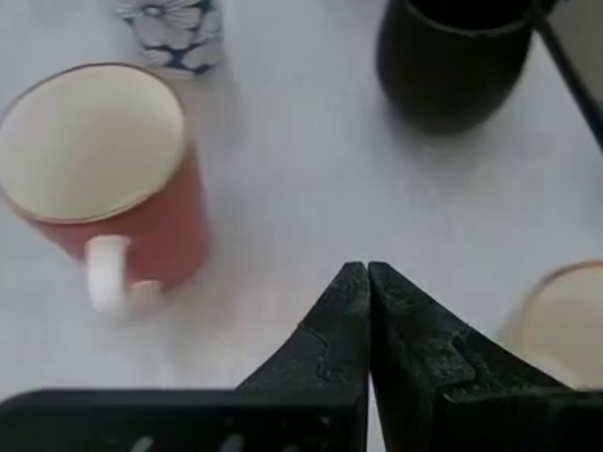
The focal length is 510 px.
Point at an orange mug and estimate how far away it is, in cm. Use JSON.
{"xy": [92, 151], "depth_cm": 23.7}
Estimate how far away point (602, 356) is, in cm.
19.5
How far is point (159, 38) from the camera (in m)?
0.362
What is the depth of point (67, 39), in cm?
43.2
